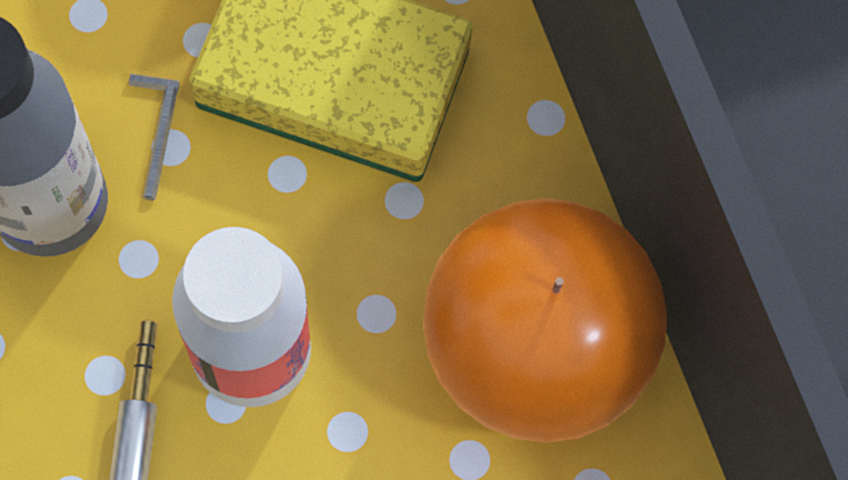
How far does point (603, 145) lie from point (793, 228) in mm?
77

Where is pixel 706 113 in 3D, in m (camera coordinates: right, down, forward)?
(0.085, -0.038, 0.539)

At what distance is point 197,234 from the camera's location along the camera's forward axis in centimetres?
64.8

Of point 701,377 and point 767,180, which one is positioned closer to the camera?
point 701,377

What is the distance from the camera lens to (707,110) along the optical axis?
53.9 centimetres

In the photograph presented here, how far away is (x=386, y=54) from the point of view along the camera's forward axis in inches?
25.30

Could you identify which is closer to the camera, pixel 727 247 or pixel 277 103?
pixel 727 247

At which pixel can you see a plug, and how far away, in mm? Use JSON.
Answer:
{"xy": [137, 414], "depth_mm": 615}

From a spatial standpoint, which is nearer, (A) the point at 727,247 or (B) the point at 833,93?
(A) the point at 727,247

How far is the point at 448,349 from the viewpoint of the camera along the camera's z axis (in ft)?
1.91

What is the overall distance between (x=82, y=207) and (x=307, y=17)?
10.6cm

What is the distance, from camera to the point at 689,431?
0.63 metres

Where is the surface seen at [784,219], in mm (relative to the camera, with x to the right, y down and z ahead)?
(131, -7, 654)

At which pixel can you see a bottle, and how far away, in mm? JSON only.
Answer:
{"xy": [243, 317], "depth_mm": 542}

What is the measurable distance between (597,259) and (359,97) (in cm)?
11.6

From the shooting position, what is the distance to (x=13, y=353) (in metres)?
0.63

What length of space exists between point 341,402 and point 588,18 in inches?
6.25

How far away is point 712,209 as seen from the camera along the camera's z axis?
0.54 metres

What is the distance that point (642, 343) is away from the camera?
57.7 cm
